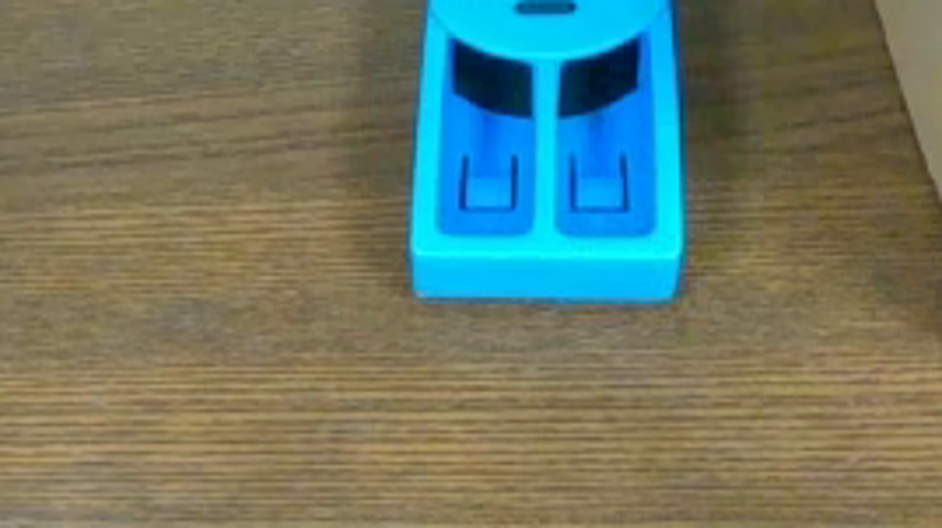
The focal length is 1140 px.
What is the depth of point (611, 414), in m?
0.220
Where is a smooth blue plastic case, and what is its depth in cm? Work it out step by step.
Position in the image: (551, 180)
Endpoints: (425, 54), (674, 54)
Apparent size = 674 - 425 = 249 px
Real size ≈ 5.1 cm
Distance = focal length × real size / apparent size = 1140 × 5.1 / 249 = 23.3 cm
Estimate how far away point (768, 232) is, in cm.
23.6
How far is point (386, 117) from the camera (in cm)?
26.9
